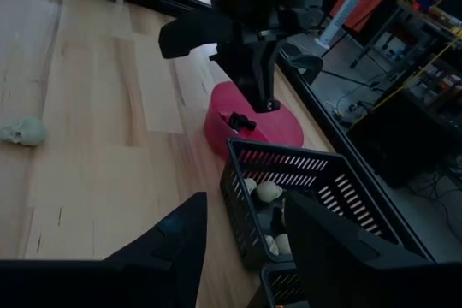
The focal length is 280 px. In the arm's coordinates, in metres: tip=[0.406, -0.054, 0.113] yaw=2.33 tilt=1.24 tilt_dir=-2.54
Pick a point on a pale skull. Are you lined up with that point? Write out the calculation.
Pale skull: at (24, 133)
Where the gripper would land if lowered vertically: (158, 307)
Error right in the picture ≈ -0.127 m
Error up in the picture ≈ 0.097 m
Picture right, in the arm's axes = (cos(yaw), sin(yaw)) = (cos(2.33), sin(2.33)) = (-0.688, 0.725)
Picture up, in the arm's axes = (-sin(yaw), cos(yaw)) = (-0.725, -0.688)
Move = error right * picture right + error up * picture up = -0.127 * (-0.688, 0.725) + 0.097 * (-0.725, -0.688) = (0.017, -0.159) m
New position = tip + move = (0.406, -0.054) + (0.017, -0.159) = (0.423, -0.213) m
Length of the move = sqrt(0.017^2 + (-0.159)^2) = 0.160 m
Lined up (within 0.02 m)? 0.160 >= 0.02, so no
